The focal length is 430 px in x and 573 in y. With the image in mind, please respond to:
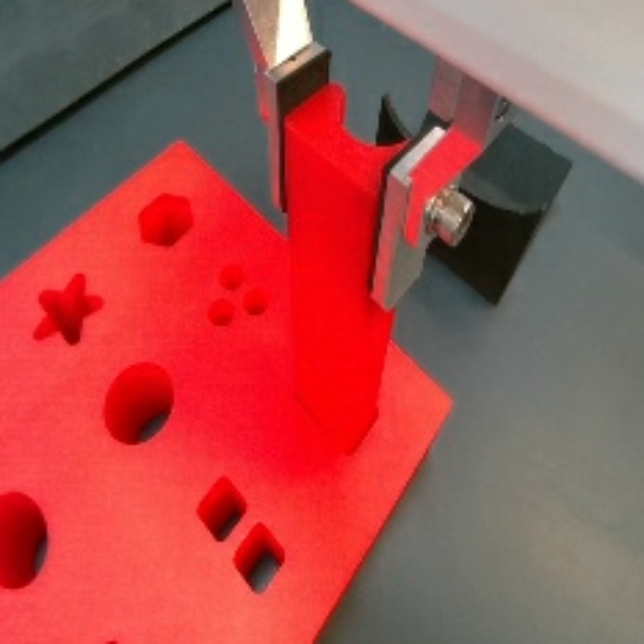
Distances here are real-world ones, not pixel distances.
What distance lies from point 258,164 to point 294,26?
0.244 metres

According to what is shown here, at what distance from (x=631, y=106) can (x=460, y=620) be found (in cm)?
21.5

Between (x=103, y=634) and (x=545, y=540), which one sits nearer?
(x=103, y=634)

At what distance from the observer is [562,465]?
0.260m

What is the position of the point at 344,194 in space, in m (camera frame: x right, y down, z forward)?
(0.006, -0.026, 0.117)

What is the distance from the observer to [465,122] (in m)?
0.095

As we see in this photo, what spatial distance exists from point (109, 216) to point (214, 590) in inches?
7.01

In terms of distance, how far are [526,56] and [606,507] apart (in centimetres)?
25.2

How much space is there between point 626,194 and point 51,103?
498 millimetres

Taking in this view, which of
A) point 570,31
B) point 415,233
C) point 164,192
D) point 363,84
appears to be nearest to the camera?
point 570,31

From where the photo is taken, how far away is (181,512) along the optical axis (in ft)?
0.633

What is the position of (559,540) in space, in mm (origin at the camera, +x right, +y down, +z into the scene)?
(132, 91, 242)

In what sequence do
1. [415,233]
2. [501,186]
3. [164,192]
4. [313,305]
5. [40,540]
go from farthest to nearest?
[501,186] > [164,192] > [40,540] > [313,305] > [415,233]

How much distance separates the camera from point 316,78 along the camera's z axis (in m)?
0.126

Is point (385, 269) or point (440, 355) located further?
point (440, 355)

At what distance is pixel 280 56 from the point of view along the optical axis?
0.121m

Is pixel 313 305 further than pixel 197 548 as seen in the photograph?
No

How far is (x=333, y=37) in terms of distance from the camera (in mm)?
439

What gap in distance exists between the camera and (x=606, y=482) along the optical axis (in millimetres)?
257

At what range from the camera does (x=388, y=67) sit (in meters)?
0.421

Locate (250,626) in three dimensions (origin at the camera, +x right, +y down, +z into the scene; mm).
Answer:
(-29, 93, 176)

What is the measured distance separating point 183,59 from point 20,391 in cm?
30.0

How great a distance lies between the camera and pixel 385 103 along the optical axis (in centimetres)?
29.0
